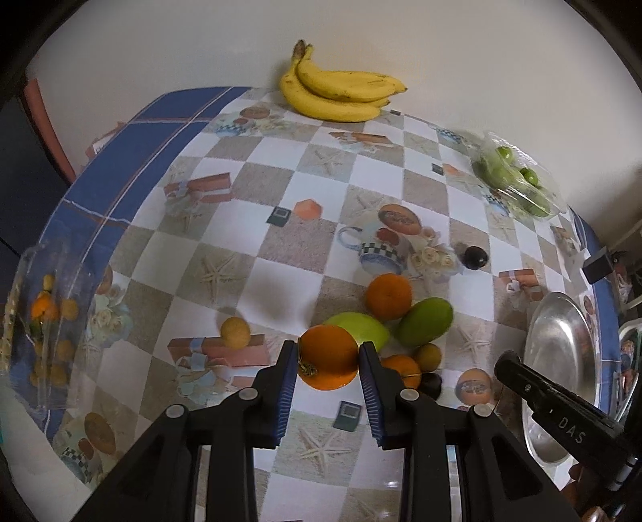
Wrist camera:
the point at column 248, row 247 depth from viewpoint:
231mm
the point at column 405, row 105 distance from viewpoint:
366mm
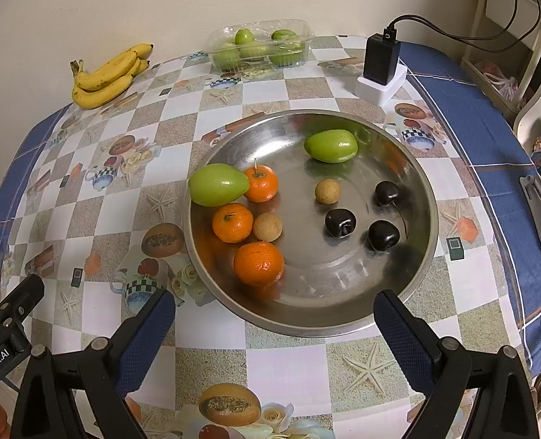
the point at column 118, row 82 depth from viewpoint:
395mm
the point at column 212, row 43 distance from viewpoint:
362mm
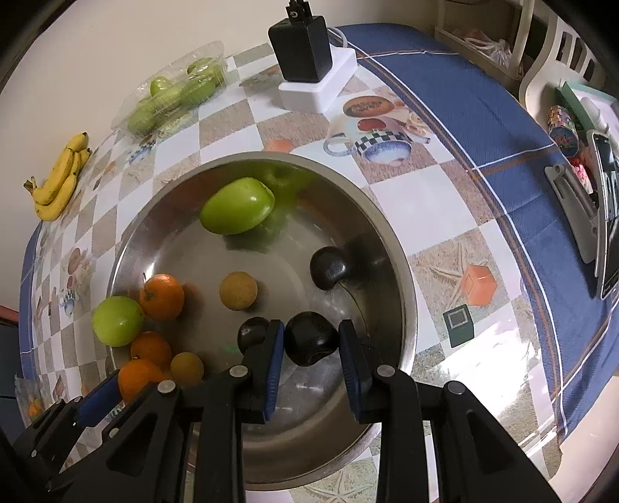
the point at column 173, row 334 depth from viewpoint:
164mm
the point at column 347, row 181 distance from viewpoint:
136mm
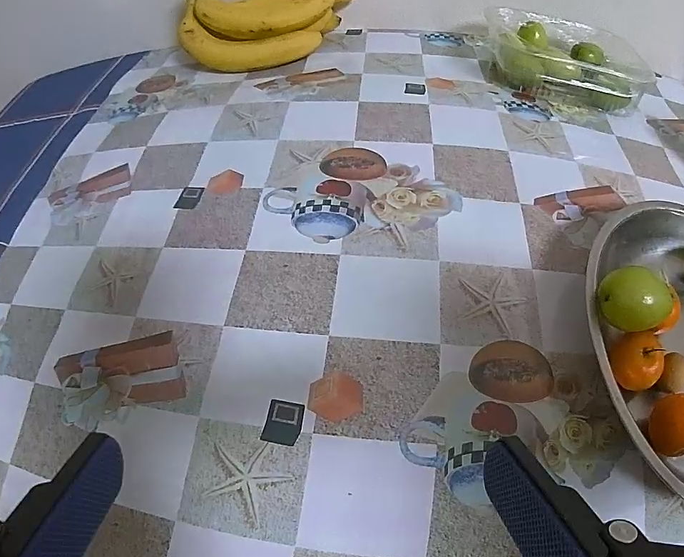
the point at column 649, row 225 depth from viewpoint:
273mm
the point at column 77, row 81 distance from viewpoint:
517mm
